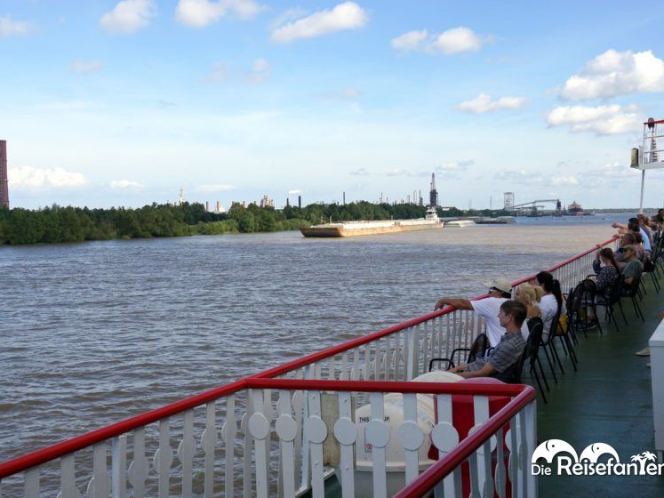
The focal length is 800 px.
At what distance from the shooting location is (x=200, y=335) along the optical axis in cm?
2140

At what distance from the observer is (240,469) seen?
31.9 ft

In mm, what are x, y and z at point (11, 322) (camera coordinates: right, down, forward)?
(-10642, 2433, 26488)

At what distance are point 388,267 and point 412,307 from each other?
76.7 ft

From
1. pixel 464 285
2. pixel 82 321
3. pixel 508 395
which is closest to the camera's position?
pixel 508 395

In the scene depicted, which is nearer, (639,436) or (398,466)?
(398,466)

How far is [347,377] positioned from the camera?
18.2 feet

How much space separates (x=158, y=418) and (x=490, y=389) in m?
1.51

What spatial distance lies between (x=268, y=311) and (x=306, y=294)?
5925 mm

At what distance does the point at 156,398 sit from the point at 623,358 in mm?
8107

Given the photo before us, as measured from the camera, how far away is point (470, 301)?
7.52 m

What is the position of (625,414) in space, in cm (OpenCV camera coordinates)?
(242, 137, 656)

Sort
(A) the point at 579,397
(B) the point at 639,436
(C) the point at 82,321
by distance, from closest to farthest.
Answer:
1. (B) the point at 639,436
2. (A) the point at 579,397
3. (C) the point at 82,321

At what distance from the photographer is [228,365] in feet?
55.3

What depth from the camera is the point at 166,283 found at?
1632 inches

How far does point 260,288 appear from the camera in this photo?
36.1 metres

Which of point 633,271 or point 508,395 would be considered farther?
point 633,271

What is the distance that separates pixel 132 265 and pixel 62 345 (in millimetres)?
40185

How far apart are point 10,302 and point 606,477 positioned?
31841 mm

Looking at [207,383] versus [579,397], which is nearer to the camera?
[579,397]

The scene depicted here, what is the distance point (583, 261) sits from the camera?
16.1 m

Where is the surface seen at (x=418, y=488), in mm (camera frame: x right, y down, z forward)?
(255, 710, 2358)

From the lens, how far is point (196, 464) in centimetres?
971
